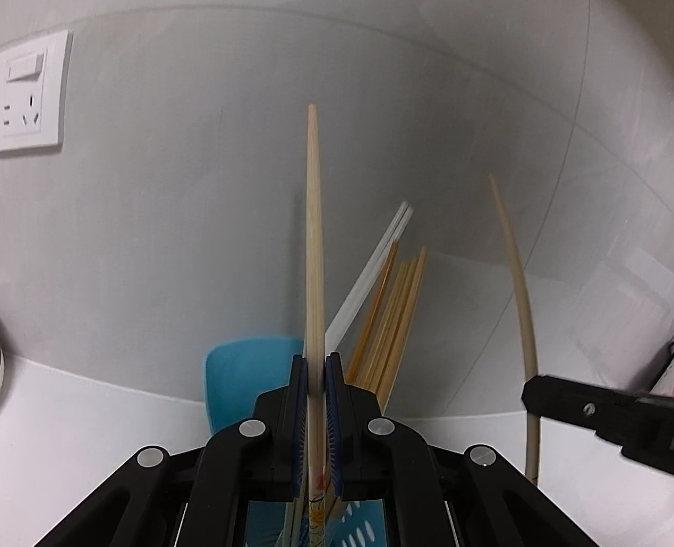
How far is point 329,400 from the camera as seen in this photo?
0.312 ft

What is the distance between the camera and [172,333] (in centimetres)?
23.7

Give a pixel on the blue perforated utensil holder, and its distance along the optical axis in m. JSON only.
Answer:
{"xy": [231, 381], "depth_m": 0.195}

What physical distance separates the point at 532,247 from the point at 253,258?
223 millimetres

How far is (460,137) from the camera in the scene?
192mm

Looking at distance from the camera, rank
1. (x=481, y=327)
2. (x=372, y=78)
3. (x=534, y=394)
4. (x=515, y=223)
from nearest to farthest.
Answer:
(x=534, y=394) → (x=372, y=78) → (x=515, y=223) → (x=481, y=327)

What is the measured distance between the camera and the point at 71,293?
20.6cm

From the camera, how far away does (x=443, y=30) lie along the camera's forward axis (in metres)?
0.156

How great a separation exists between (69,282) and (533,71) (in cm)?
39.2

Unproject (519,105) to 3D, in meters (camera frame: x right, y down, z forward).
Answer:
(0.130, -0.119, 0.183)

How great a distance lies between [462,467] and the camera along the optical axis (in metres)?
0.065

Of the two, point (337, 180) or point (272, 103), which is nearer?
point (272, 103)

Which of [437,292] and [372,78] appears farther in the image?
[437,292]

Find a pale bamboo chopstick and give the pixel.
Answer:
(313, 237)

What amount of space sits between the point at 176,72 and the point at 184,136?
0.042 meters

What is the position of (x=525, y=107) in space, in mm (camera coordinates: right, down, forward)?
(136, -119, 184)

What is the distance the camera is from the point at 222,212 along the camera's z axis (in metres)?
0.197

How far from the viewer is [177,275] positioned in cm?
21.3

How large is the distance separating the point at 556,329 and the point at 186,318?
0.360 meters
